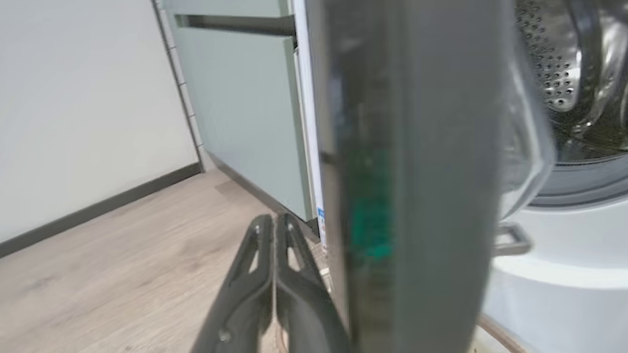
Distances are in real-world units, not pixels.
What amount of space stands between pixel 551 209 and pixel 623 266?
0.227ft

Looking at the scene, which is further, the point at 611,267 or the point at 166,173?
the point at 166,173

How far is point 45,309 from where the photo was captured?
0.732 m

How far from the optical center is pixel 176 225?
98.7 cm

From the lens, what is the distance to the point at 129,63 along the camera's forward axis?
104.0cm

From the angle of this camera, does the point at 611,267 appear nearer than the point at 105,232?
Yes

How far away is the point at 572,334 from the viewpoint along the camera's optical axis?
0.369 metres

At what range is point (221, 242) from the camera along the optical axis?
35.94 inches

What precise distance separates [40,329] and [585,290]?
0.916m

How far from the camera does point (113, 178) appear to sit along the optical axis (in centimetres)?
112.1

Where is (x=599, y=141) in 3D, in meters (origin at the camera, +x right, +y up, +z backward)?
(0.230, 0.028, -0.308)

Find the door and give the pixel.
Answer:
[410,157]

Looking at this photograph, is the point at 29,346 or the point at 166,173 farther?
the point at 166,173

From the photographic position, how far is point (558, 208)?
35.0 centimetres

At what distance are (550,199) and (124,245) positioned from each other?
932 millimetres

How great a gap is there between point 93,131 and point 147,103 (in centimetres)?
18.6

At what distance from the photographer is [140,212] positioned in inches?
41.34

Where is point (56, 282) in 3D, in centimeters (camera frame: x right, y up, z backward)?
(-62.6, -25.9, -80.7)
